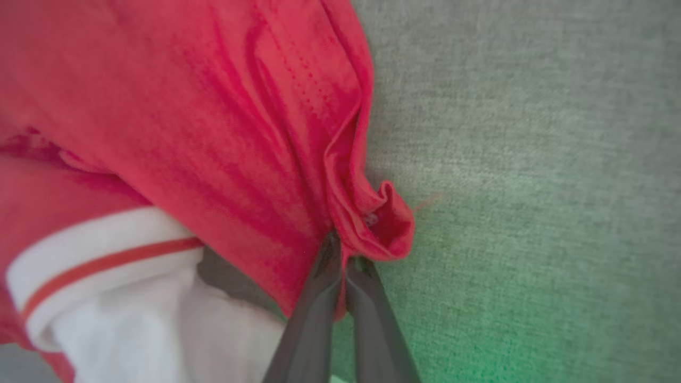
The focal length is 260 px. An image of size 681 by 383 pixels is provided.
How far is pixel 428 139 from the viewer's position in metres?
0.072

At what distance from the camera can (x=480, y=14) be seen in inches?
2.56

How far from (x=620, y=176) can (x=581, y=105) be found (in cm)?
1.9

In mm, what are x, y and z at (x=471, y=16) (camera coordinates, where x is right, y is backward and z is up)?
(33, -65, 44)

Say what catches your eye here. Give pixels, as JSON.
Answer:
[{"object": "garment", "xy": [223, 133]}]

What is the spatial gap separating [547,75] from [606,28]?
18 mm

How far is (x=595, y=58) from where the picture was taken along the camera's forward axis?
0.061 metres

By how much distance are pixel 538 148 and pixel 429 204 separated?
30 millimetres

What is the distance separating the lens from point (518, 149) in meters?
0.066

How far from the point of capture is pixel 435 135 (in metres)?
0.071

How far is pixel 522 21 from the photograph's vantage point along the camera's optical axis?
2.49 inches

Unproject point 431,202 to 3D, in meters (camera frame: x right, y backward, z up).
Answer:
(0.026, -0.075, -0.003)

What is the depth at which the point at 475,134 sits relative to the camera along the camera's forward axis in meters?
0.068

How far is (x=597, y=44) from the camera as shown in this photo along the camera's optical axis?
6.0cm
